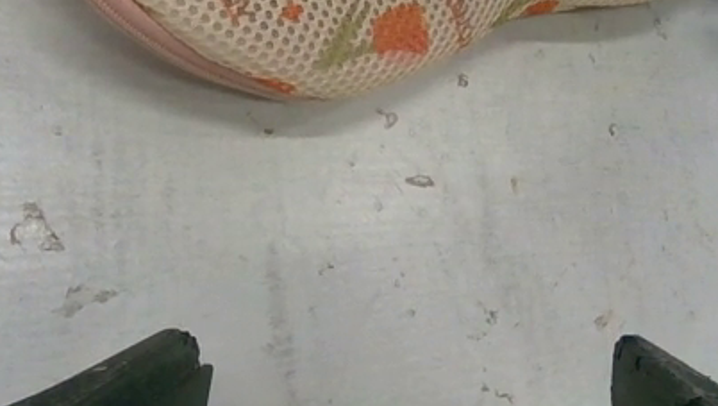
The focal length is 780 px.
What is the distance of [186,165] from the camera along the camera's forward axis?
23.0 centimetres

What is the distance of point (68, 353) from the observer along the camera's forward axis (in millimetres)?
205

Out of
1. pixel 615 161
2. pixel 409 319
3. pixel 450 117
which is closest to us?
pixel 409 319

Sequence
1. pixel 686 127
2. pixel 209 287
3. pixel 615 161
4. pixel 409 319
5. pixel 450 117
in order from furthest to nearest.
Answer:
pixel 686 127 → pixel 615 161 → pixel 450 117 → pixel 409 319 → pixel 209 287

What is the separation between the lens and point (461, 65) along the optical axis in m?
0.29

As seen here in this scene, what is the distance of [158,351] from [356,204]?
131mm

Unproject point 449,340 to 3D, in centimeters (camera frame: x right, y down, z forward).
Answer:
(3.1, 4.7, 26.1)

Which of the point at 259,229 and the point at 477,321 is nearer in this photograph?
the point at 259,229

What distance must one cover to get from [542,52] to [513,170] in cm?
5.3

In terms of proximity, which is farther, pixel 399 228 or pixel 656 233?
pixel 656 233

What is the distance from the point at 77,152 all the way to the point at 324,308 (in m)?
0.08

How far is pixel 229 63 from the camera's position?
20.6 centimetres

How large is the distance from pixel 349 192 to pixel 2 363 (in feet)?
0.36

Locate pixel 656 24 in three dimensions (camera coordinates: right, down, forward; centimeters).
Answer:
(13.6, -8.1, 34.7)

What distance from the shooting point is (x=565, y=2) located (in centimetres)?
28.1

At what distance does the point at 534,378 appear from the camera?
275 mm

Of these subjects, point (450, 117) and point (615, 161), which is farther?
point (615, 161)

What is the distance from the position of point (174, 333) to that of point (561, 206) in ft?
0.64

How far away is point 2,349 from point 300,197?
3.67 inches

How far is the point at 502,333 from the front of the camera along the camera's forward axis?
0.892 ft

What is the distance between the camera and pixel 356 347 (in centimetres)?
24.4

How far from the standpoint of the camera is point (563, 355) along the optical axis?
28.3 centimetres

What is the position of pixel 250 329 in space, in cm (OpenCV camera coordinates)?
(-3.1, 3.7, 22.9)
